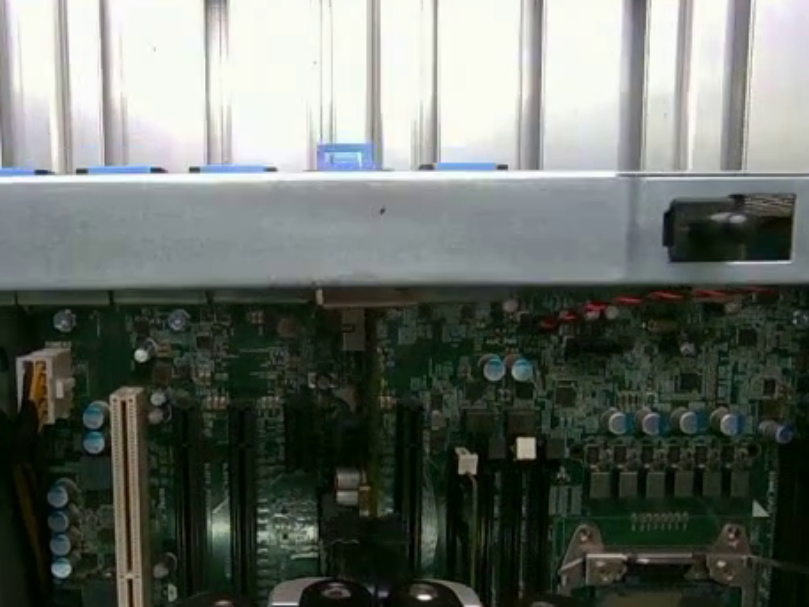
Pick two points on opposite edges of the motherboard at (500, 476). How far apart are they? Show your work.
Physical span ≈ 27.2 cm
Edge pixels: (50, 476), (776, 476)
Span in the image = 776 − 50 = 726 px
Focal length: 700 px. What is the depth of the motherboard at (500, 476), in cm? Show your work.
Distance from the camera = focal length × physical span ÷ span in the image = 700 × 27.2 ÷ 726 = 26.2 cm
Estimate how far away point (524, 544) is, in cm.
26.1
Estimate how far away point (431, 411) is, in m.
0.258
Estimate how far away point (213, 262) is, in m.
0.102
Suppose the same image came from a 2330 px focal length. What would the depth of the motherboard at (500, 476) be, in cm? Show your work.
Distance from the camera = focal length × physical span ÷ span in the image = 2330 × 27.2 ÷ 726 = 87.3 cm
